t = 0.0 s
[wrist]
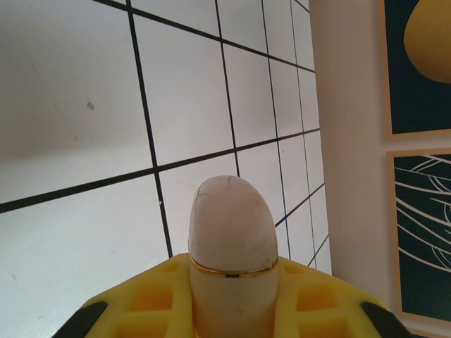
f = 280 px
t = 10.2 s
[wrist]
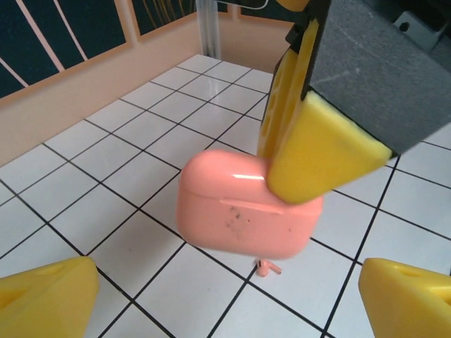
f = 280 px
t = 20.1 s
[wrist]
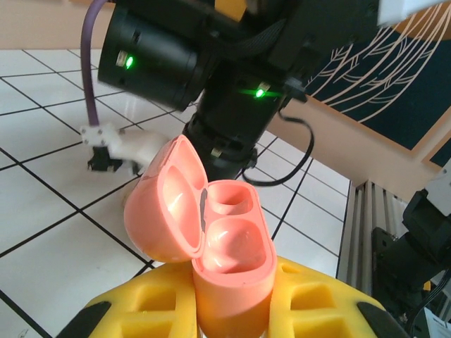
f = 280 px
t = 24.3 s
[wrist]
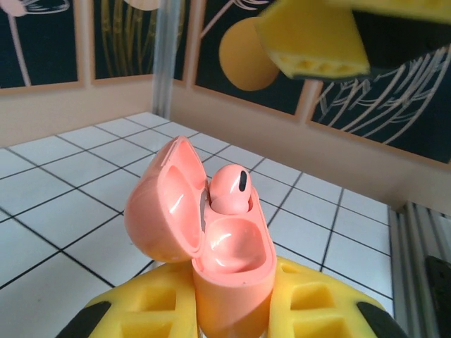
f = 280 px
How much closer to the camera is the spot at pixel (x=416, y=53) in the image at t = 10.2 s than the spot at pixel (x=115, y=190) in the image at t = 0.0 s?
7.5 centimeters
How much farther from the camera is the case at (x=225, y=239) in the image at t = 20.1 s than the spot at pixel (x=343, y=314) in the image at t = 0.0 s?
2.2 centimeters
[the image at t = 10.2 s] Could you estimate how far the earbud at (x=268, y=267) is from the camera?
about 34.8 centimeters
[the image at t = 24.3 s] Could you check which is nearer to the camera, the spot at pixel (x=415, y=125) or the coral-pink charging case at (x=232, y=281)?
the coral-pink charging case at (x=232, y=281)
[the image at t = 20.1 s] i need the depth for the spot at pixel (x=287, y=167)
about 58.6 centimeters
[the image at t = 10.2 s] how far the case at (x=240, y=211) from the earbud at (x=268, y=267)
about 26.7 centimeters
